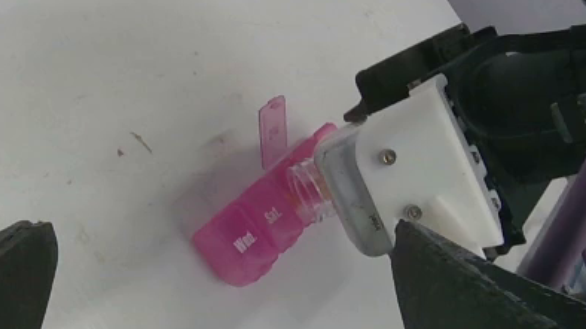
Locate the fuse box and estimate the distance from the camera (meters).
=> Fuse box not visible.
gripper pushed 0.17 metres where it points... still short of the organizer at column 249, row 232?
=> No.
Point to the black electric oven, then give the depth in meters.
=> Not in this picture.
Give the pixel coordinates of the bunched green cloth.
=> Not in this picture.
